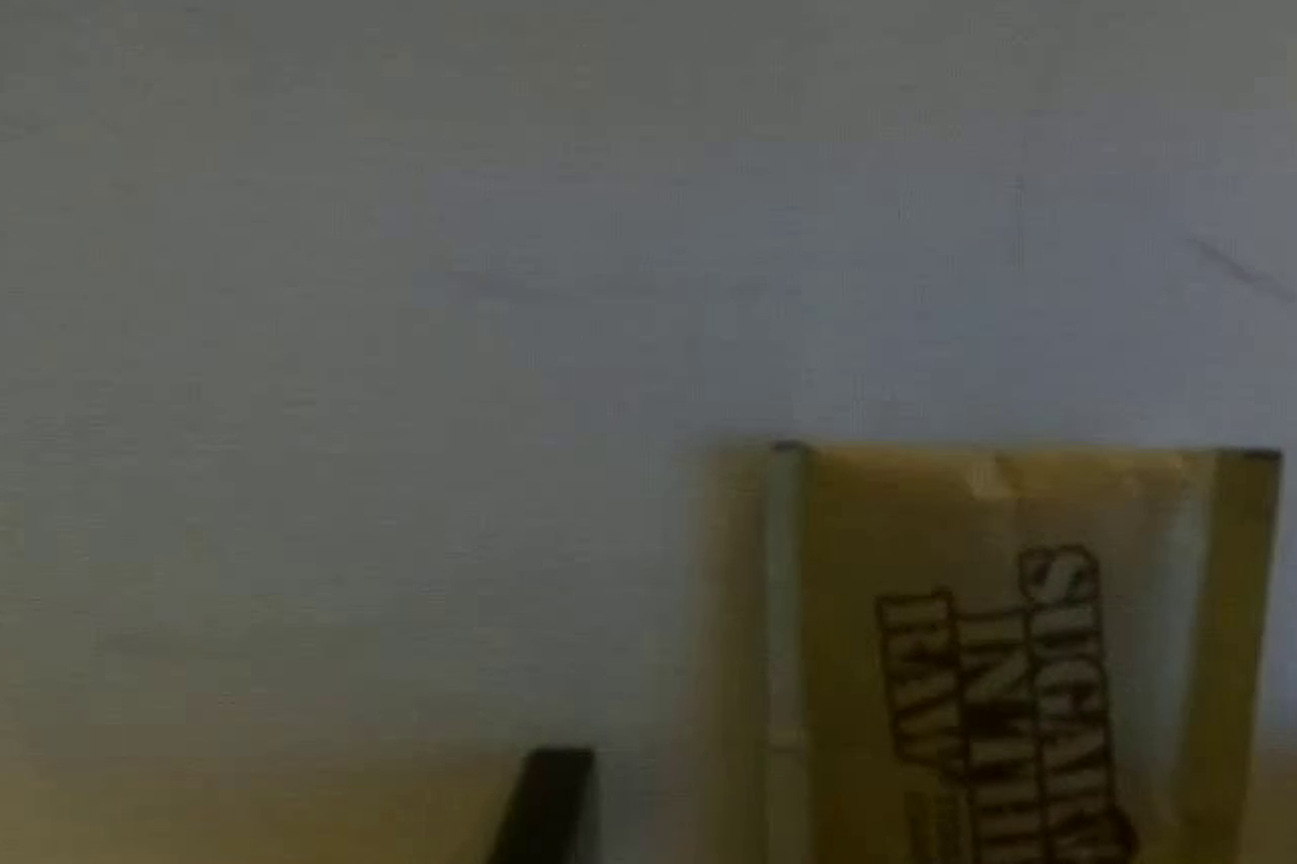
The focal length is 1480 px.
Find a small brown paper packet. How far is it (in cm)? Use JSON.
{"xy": [1014, 591], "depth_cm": 14.8}
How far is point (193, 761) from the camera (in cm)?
15.7
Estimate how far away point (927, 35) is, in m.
0.138
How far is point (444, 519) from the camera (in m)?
0.151
